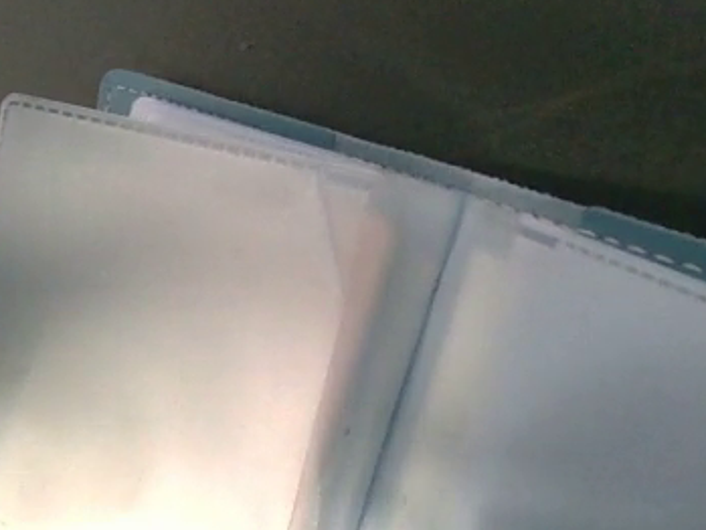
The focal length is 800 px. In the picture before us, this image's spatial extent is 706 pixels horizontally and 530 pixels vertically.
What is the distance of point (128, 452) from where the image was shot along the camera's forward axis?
0.367 feet

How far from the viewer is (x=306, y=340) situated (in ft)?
0.351

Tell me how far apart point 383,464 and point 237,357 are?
0.082 ft

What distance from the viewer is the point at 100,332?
111mm

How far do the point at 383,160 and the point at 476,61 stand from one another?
0.75 inches

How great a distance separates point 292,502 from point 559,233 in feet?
0.169

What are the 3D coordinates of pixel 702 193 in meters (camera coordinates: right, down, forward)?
(0.039, -0.008, 0.091)

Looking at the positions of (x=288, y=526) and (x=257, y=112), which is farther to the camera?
(x=257, y=112)

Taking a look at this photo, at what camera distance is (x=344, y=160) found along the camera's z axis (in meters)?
0.106

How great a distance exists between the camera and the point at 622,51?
98 mm

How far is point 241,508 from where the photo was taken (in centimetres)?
11.0

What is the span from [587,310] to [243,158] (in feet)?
0.156

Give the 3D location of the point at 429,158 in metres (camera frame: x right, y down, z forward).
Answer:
(0.011, -0.015, 0.114)

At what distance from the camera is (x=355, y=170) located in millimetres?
104

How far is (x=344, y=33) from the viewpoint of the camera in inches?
4.90

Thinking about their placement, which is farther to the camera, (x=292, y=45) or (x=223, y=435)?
(x=292, y=45)

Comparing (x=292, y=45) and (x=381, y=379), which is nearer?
(x=381, y=379)

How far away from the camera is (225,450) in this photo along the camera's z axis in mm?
110

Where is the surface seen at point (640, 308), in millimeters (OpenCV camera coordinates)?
(32, 5, 89)

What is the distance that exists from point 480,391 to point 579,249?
0.021 metres
